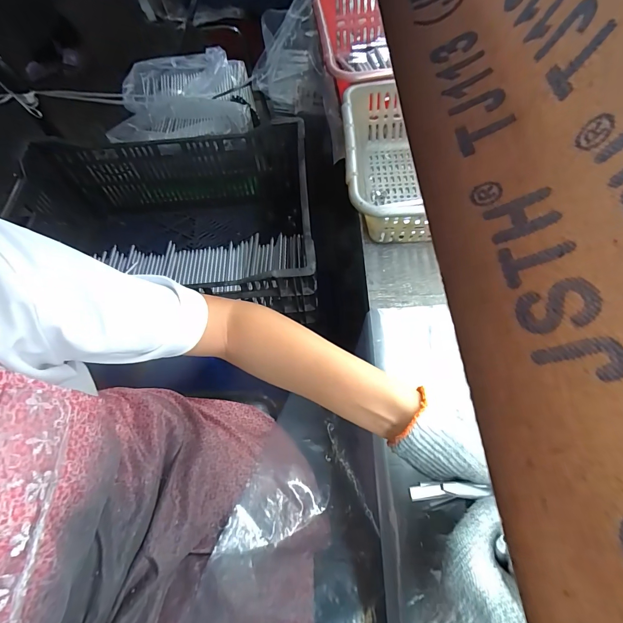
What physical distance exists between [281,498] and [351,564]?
0.368 feet

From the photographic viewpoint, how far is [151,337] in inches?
11.40

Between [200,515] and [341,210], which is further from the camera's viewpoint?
[341,210]

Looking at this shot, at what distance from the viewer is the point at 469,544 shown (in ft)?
0.69

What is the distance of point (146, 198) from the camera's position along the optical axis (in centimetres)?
89.4

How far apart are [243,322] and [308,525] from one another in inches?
11.56

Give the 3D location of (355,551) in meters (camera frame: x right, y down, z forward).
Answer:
(0.051, 0.279, 0.407)

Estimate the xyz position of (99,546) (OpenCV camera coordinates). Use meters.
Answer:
(-0.208, 0.231, 0.343)

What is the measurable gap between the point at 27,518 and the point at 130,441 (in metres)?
0.23

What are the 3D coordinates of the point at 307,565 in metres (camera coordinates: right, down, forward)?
(-0.005, 0.295, 0.405)

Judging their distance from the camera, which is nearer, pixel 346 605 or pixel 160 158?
pixel 346 605

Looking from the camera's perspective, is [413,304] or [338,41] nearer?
[413,304]

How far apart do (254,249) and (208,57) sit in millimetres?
810

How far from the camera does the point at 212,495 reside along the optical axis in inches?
17.25

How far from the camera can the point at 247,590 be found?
15.02 inches

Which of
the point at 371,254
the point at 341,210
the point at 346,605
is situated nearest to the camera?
the point at 346,605

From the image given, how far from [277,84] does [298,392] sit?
113.8 centimetres

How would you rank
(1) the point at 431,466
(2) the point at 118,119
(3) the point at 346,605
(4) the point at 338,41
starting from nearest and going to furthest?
(1) the point at 431,466, (3) the point at 346,605, (4) the point at 338,41, (2) the point at 118,119

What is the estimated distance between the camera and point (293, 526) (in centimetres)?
44.5

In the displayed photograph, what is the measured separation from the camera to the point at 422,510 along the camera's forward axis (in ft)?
1.09

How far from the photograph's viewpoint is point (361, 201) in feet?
1.31

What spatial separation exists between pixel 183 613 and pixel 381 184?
0.60 metres

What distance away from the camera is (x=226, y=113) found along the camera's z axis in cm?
98.8
